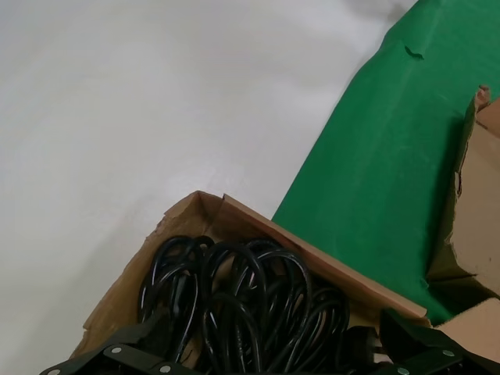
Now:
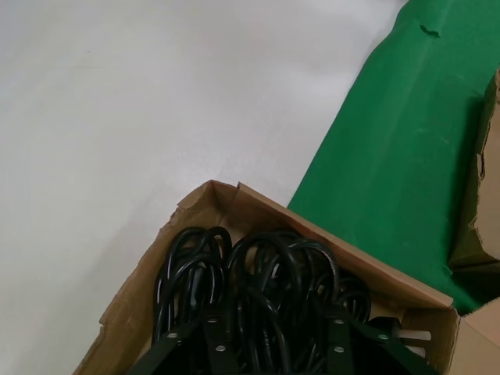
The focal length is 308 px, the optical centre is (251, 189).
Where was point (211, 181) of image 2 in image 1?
[197, 192]
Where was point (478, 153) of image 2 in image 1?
[456, 171]
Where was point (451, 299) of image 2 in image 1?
[424, 310]
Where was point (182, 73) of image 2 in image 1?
[175, 84]
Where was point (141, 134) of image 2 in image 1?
[132, 143]
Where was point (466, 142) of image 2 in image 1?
[446, 160]
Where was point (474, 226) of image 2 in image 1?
[450, 241]
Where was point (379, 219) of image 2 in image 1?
[360, 232]
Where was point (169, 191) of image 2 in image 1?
[157, 200]
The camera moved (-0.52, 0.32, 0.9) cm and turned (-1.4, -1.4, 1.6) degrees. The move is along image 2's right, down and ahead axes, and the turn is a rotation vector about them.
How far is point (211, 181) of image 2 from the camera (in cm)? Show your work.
Same point in image 1: (197, 192)
Lens distortion: small
With the camera's turn undone = (197, 192) rotated by (1.4, 1.4, -1.6) degrees = (205, 186)
Disparity in x = 205 - 211 = -6 px, too small to triangulate
Depth by eye ≈ 23.1 cm
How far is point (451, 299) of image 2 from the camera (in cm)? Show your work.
Same point in image 1: (424, 310)
Lens distortion: small
With the camera's turn undone = (424, 310) rotated by (1.4, 1.4, -1.6) degrees = (436, 298)
Disparity in x = 436 - 451 = -15 px
Pixels from centre = 436 - 251 = 185 px
Depth = (focal length × move right - pixels from centre × move ahead) / disparity = (308 × (-0.52) - 185 × 0.9) / (-15) = (-160.16 - 166.5) / (-15) = -326.66 / (-15) = 21.8 cm
